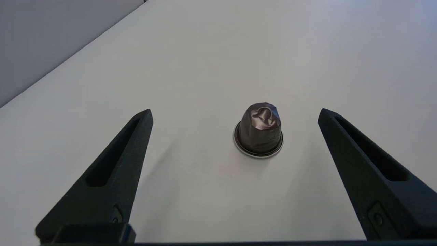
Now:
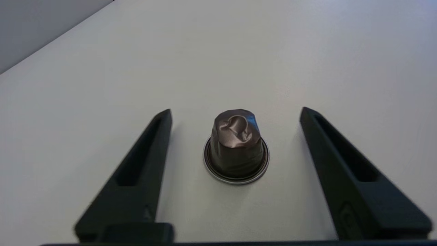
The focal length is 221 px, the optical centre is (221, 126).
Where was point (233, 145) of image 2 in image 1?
[261, 128]
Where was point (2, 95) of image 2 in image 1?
[59, 79]
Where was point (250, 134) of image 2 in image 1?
[273, 120]
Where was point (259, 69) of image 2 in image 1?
[275, 70]
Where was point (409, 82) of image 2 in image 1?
[393, 88]
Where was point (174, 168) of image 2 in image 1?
[210, 145]
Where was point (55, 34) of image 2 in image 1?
[97, 27]
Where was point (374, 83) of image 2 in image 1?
[366, 87]
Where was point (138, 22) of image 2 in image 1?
[168, 20]
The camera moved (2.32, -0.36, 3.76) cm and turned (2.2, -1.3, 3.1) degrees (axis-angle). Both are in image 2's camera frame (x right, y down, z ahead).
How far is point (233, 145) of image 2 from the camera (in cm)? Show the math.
In image 1: (261, 128)
Lens distortion: small
With the camera's turn undone = (261, 128) rotated by (-2.2, 1.3, -3.1) degrees = (267, 134)
Parallax in x = 267 - 233 = 34 px
Pixels from centre = 267 - 221 = 46 px
Depth = (focal length × move right - pixels from centre × move ahead) / parallax = (221 × 2.32 - 46 × 3.76) / 34 = (512.72 - 172.96) / 34 = 339.76 / 34 = 10.0 cm
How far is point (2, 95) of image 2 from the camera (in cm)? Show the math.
In image 1: (59, 79)
Lens distortion: small
With the camera's turn undone = (59, 79) rotated by (-2.2, 1.3, -3.1) degrees = (66, 97)
Parallax in x = 66 - 2 = 64 px
Pixels from centre = 66 - 221 = -155 px
Depth = (focal length × move right - pixels from centre × move ahead) / parallax = (221 × 2.32 - (-155) × 3.76) / 64 = (512.72 - (-582.8)) / 64 = 1095.52 / 64 = 17.1 cm
